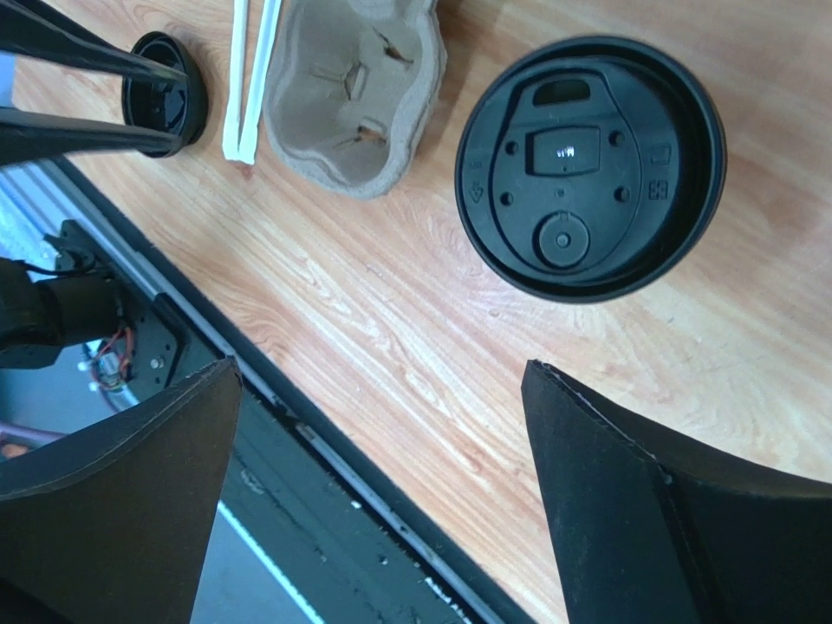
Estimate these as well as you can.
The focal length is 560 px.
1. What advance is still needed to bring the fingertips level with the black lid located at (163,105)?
32.4 centimetres.
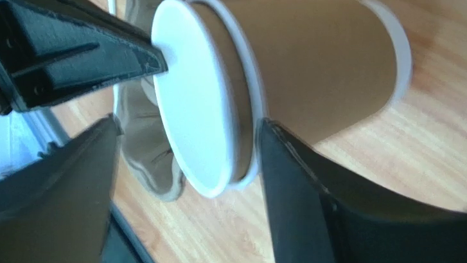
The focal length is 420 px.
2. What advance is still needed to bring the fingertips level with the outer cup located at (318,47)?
3.9 centimetres.
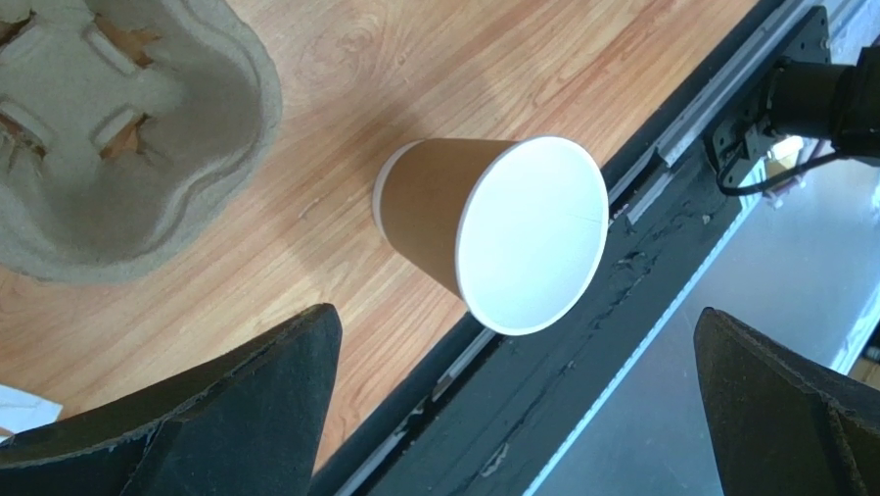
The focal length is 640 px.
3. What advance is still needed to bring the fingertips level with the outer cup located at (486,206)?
9.2 centimetres.
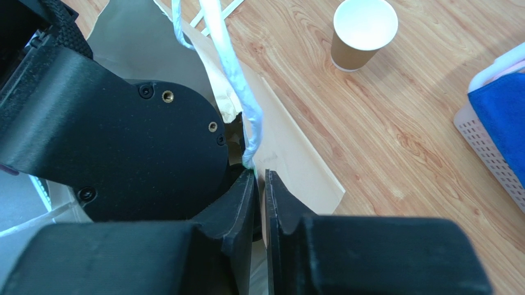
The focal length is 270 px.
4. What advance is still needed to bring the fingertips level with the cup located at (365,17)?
29.8 centimetres.
